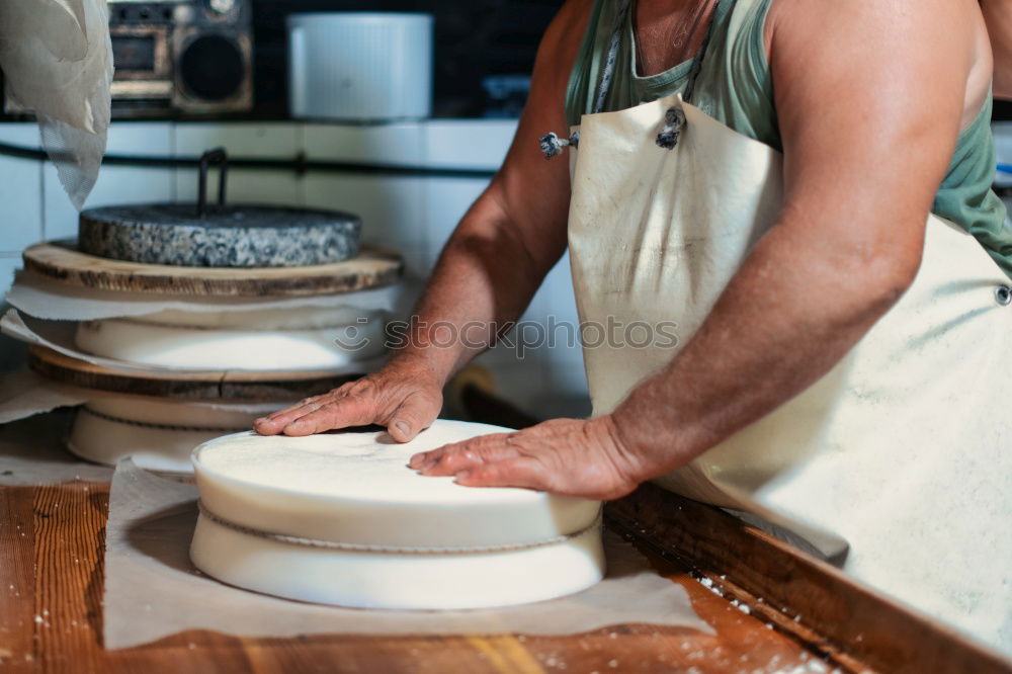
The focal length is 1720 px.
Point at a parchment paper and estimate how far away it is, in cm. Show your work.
Location: (215, 606)
Edges: (108, 566), (710, 632)
Apparent size = √((710 − 108)² + (632 − 566)²) = 606 px
True size ≈ 49.5 cm
Depth = focal length × true size ÷ apparent size = 1720 × 49.5 ÷ 606 = 140.5 cm
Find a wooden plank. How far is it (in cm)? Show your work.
Location: (215, 277)
Edges: (26, 268), (400, 277)
Apparent size = √((400 − 26)² + (277 − 268)²) = 374 px
True size ≈ 39.5 cm
Depth = focal length × true size ÷ apparent size = 1720 × 39.5 ÷ 374 = 181.7 cm
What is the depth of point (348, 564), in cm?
138.5
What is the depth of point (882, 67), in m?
1.388
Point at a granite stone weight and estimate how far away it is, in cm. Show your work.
Location: (220, 236)
Edges: (78, 230), (357, 238)
Apparent size = √((357 − 78)² + (238 − 230)²) = 279 px
True size ≈ 30.3 cm
Depth = focal length × true size ÷ apparent size = 1720 × 30.3 ÷ 279 = 186.8 cm
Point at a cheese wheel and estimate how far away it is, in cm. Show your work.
Location: (382, 526)
Edges: (202, 502), (600, 554)
Apparent size = √((600 − 202)² + (554 − 502)²) = 401 px
True size ≈ 32.5 cm
Depth = focal length × true size ÷ apparent size = 1720 × 32.5 ÷ 401 = 139.4 cm
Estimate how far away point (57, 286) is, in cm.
185.8
